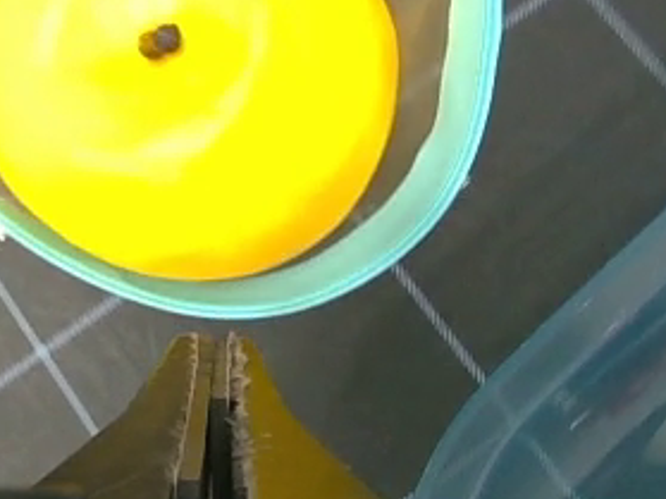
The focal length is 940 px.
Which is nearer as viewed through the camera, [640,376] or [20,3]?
[20,3]

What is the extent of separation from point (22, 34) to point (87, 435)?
0.167 metres

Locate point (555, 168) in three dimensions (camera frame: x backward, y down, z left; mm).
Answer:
(-310, -26, -71)

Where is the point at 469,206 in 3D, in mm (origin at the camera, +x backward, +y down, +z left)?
(-307, -14, -43)

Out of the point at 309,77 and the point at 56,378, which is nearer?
the point at 309,77

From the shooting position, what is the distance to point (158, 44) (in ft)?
0.499

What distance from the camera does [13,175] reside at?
0.163 meters

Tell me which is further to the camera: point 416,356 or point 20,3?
point 416,356

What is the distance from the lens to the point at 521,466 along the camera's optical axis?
0.954 ft

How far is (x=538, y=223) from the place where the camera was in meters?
0.306

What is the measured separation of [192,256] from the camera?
165 mm

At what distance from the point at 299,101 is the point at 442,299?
0.506ft

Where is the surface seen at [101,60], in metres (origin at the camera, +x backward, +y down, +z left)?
(-0.154, -0.032, 0.039)

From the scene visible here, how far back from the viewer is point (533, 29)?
0.319 meters

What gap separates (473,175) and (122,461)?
23.3cm

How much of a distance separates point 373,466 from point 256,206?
5.95 inches

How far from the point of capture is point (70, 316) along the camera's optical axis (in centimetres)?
29.8

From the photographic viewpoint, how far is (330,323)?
0.299 meters

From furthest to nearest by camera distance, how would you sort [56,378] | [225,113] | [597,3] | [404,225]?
[597,3]
[56,378]
[404,225]
[225,113]

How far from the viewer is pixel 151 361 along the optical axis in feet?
0.970

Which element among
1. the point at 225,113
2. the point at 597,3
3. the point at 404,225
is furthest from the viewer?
the point at 597,3

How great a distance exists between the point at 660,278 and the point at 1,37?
167 millimetres

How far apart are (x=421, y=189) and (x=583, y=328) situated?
8.5 centimetres
